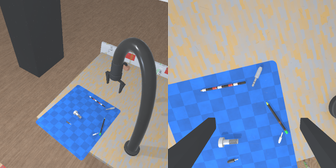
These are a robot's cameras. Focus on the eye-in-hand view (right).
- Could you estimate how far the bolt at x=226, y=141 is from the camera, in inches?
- Close to 15.1 inches.
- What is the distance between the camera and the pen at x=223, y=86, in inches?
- Estimated at 14.5 inches.
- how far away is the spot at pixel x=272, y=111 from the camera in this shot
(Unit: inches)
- I'd say 14.7 inches.
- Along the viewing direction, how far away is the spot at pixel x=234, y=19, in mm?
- It's 342 millimeters away.
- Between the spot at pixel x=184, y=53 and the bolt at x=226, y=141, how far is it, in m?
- The distance is about 0.308 meters.
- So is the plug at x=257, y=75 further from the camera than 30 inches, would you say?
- No.
